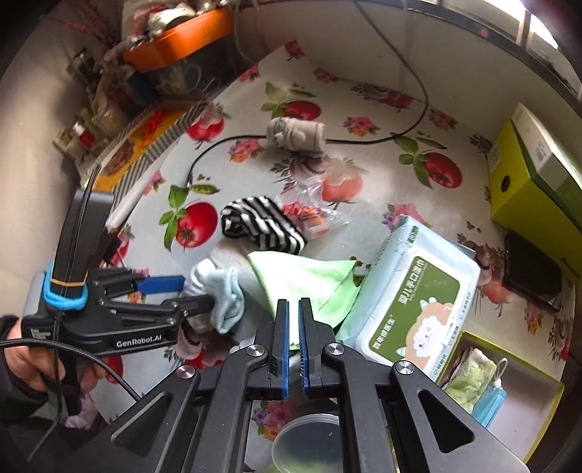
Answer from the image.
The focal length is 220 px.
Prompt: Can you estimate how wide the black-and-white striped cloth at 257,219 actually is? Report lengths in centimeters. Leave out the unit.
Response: 4.7

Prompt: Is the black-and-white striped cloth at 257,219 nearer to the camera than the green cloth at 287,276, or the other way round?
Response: green cloth

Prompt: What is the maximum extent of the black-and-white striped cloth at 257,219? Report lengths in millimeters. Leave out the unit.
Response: 87

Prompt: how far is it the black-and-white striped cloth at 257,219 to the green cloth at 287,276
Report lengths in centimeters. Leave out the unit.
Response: 6.9

